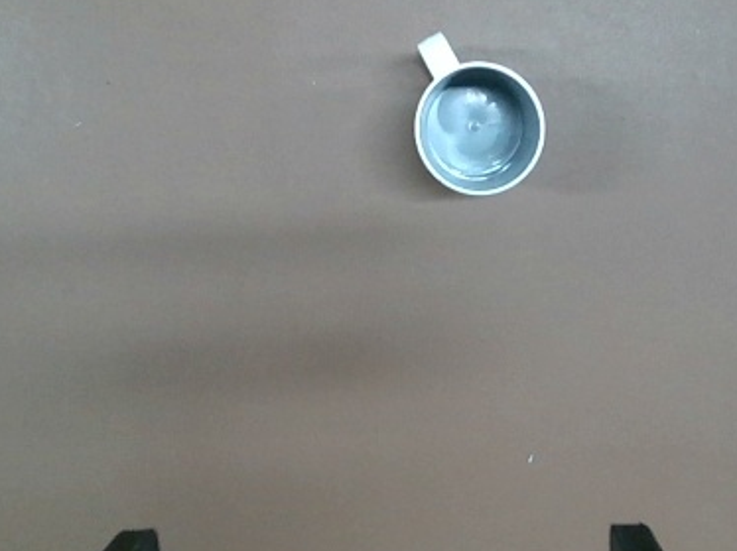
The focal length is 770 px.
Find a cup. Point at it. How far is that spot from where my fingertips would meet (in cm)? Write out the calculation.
Where the fingertips would meet: at (388, 538), depth: about 16.4 cm
Cup: at (479, 115), depth: about 55.5 cm
Forward = object depth - fingertip depth = 55.5 - 16.4 = 39.1 cm
Right of the fingertips: about 4.1 cm
Down from the fingertips: about -16.6 cm
Total distance = sqrt(forward^2 + right^2 + down^2) = sqrt(39.1^2 + 4.1^2 + (-16.6)^2) = 42.7 cm
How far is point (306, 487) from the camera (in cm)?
62.6
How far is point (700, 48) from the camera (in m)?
0.554
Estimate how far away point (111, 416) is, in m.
0.618
